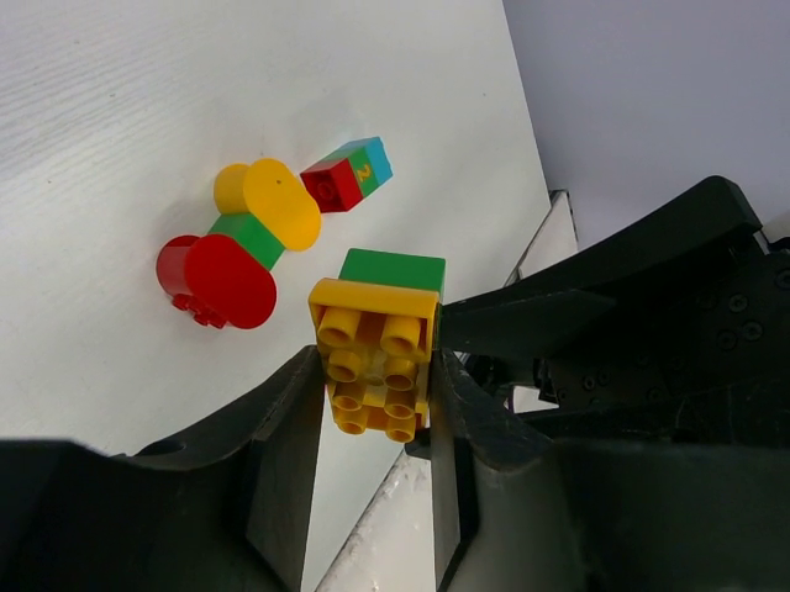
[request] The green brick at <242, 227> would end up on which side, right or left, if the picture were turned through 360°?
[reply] Left.
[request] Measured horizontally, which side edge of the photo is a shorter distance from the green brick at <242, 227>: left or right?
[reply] Left.
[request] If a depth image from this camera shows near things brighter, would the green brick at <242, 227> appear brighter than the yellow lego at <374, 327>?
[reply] No.
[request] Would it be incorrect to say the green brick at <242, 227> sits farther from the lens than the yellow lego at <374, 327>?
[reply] No.
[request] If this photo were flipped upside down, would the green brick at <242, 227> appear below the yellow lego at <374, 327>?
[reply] Yes.
